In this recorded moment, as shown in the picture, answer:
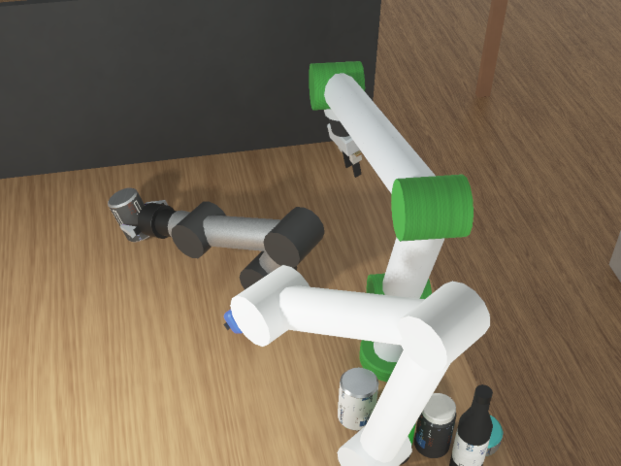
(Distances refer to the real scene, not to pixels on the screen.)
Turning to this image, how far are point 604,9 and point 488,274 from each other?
2331 millimetres

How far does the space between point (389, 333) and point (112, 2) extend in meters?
1.18

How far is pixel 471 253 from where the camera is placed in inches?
135.75

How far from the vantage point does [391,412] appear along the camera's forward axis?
4.541 ft

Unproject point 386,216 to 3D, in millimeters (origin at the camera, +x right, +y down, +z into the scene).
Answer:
(190, -42, 2212)

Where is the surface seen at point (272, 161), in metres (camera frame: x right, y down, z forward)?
(-0.102, -0.190, 2.366)

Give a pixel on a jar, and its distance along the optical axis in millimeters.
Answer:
(436, 426), 1620 millimeters

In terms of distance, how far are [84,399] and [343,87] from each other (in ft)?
2.71

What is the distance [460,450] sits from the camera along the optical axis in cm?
160.7

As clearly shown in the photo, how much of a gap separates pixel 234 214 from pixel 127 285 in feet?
1.12

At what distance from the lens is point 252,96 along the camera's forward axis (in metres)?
2.29

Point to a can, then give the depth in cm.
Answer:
[127,210], 202.4 cm

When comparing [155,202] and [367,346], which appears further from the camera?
[155,202]

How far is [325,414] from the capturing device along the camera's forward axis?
5.781 feet

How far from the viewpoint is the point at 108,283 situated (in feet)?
6.61

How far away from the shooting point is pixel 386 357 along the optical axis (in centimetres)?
181.4

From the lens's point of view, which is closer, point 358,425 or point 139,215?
point 358,425

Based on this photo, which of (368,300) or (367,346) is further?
(367,346)

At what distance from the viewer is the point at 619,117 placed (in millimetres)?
4164
